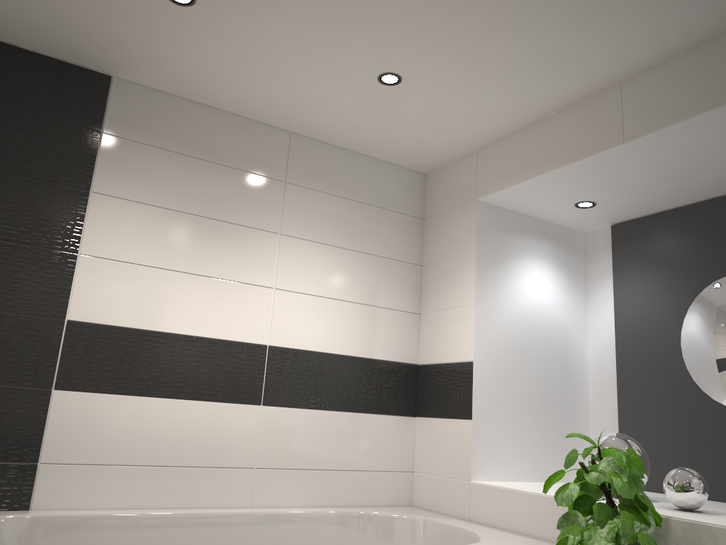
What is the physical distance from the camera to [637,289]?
10.9 ft

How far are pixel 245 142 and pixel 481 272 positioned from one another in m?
1.37

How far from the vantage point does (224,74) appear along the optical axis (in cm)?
280

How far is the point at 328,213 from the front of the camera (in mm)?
3337

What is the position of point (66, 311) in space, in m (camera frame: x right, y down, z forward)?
(-1.22, 0.24, 2.58)

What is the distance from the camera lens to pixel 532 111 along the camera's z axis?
2.93m

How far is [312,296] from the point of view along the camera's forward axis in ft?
10.5

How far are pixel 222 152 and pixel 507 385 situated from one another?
184cm

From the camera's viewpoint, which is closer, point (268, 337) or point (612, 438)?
point (612, 438)

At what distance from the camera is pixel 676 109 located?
7.81 feet

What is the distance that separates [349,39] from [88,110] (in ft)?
4.01

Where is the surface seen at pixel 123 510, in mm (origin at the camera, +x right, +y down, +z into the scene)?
(-962, 1039, 2526)

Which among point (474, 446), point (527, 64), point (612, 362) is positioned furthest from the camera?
point (612, 362)

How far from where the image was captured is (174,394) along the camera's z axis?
2.75 meters

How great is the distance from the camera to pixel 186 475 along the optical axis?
2709 millimetres

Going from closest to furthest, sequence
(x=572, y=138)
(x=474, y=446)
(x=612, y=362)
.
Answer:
(x=572, y=138)
(x=474, y=446)
(x=612, y=362)

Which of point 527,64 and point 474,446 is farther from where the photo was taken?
point 474,446

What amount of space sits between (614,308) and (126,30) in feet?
9.03

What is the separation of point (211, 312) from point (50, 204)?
82 centimetres

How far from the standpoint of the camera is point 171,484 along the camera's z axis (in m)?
2.67

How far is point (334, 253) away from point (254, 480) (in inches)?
46.2

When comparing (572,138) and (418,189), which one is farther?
(418,189)

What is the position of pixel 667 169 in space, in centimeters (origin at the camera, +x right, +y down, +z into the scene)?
(134, -36, 277)
